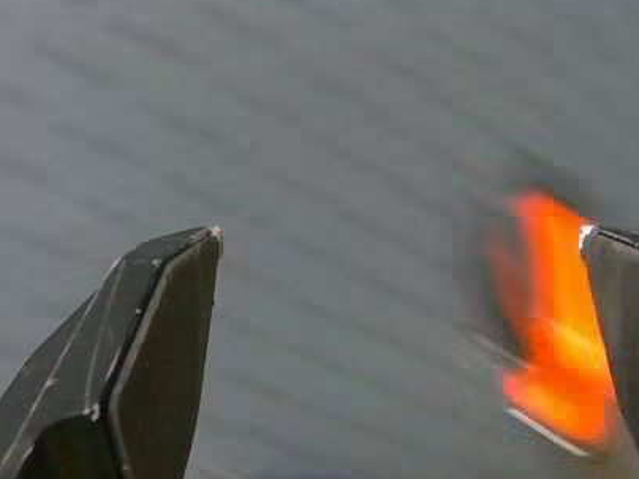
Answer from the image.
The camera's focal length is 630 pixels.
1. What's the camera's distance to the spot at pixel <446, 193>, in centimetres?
22.7 cm from the camera.
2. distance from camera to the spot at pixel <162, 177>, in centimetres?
Depth: 20.3 cm.
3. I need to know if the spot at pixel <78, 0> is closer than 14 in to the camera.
yes
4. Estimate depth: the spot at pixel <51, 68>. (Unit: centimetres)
About 18.9 cm from the camera.
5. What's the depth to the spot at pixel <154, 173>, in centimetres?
Approximately 20.2 cm.
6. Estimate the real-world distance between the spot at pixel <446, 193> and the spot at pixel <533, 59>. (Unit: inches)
Close to 2.4 in.
